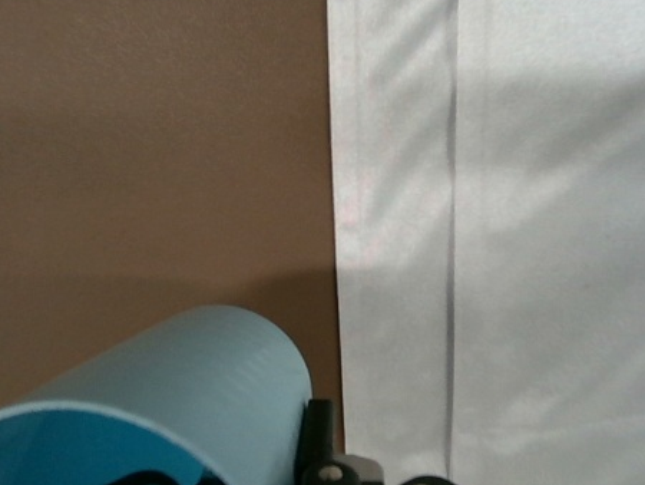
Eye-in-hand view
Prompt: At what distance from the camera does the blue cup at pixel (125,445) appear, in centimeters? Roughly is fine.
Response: 18 cm

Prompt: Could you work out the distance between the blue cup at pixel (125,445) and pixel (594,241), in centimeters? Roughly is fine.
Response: 18 cm

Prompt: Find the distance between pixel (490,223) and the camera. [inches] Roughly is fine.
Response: 8 in

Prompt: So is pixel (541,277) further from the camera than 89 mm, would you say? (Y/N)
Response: Y

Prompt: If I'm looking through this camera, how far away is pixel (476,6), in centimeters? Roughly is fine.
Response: 18 cm

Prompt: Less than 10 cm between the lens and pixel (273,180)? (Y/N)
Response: N

